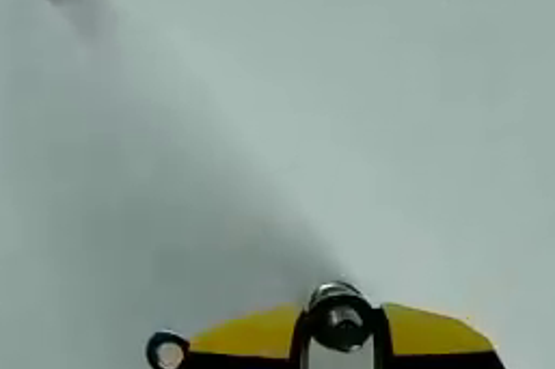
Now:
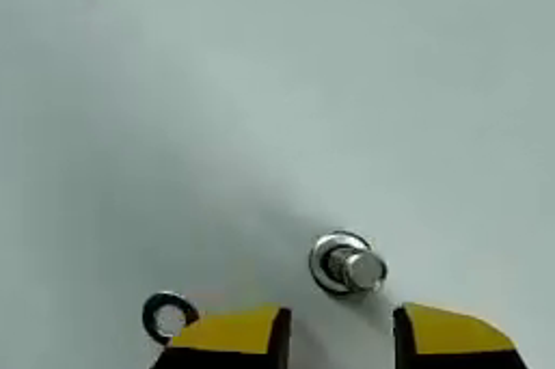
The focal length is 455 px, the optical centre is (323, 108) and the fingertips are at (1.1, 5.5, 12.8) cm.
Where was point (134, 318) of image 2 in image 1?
[138, 351]
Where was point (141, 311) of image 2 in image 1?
[144, 348]
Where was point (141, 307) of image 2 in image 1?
[144, 344]
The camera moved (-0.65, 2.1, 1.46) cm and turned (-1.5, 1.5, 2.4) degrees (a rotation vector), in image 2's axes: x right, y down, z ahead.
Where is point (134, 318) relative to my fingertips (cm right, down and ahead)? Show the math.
Same point in image 1: (138, 351)
Lens distortion: too large to triangulate
Estimated depth ≈ 13.3 cm
Right of the camera ≈ -6.4 cm
Down from the camera ≈ 7.2 cm
Offset = (right, down, depth) − fingertips = (-6.4, 7.2, 13.3) − (1.1, 5.5, 12.8) = (-7.5, 1.7, 0.5) cm
Between the fingers? no
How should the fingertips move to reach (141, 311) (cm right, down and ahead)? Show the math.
Same point in image 1: (144, 348)
Lens distortion: too large to triangulate
Estimated depth ≈ 13.4 cm
Right of the camera ≈ -6.2 cm
Down from the camera ≈ 6.9 cm
Offset = (right, down, depth) − fingertips = (-6.2, 6.9, 13.4) − (1.1, 5.5, 12.8) = (-7.3, 1.4, 0.6) cm
Between the fingers? no
